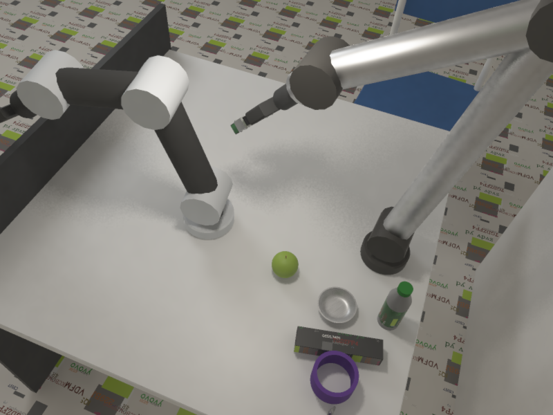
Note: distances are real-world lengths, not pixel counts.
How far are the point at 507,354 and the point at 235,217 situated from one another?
2.704ft

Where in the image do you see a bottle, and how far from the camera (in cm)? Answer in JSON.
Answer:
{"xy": [395, 306], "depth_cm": 100.6}

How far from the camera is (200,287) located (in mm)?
1129

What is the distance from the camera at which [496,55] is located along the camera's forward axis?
702mm

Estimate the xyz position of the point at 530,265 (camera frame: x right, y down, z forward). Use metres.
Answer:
(0.718, 0.163, 1.377)

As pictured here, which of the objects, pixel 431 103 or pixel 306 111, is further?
pixel 431 103

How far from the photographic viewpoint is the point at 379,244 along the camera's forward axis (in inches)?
43.67

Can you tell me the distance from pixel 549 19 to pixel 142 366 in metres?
0.93

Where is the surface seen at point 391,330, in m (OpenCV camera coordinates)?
(0.257, 0.274, 1.089)

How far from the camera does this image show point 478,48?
693mm

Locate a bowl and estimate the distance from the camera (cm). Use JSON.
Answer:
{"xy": [336, 304], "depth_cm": 111.7}

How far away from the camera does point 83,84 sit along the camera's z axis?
0.95 m

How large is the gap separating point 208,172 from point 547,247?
0.92 meters

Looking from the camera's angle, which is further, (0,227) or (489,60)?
(489,60)

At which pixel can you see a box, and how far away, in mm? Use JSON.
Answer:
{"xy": [339, 343], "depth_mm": 1026}

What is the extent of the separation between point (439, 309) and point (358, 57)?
1324 mm

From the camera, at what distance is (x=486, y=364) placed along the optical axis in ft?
4.79

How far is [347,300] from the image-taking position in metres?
1.12

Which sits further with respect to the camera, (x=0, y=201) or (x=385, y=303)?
(x=0, y=201)

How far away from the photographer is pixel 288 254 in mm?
1131
